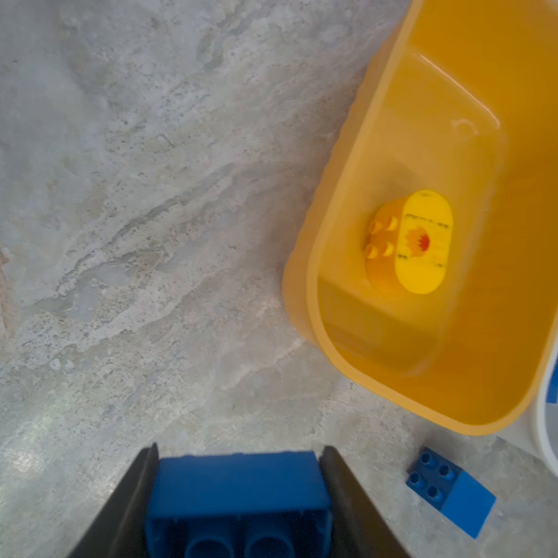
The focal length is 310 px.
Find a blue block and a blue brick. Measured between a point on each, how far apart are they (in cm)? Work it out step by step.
Blue block: pixel (441, 481), depth ≈ 22.2 cm
Blue brick: pixel (242, 504), depth ≈ 6.2 cm
Gap across the image ≈ 17.0 cm
Depth gap = 22.2 − 6.2 = 16.0 cm
Total distance = √(gap across the image² + depth gap²) = √(17.0² + 16.0²) = 23.3 cm
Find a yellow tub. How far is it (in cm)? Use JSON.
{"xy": [484, 113], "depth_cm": 24.9}
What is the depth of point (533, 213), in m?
0.22
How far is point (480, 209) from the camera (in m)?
0.25
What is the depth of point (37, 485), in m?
0.18
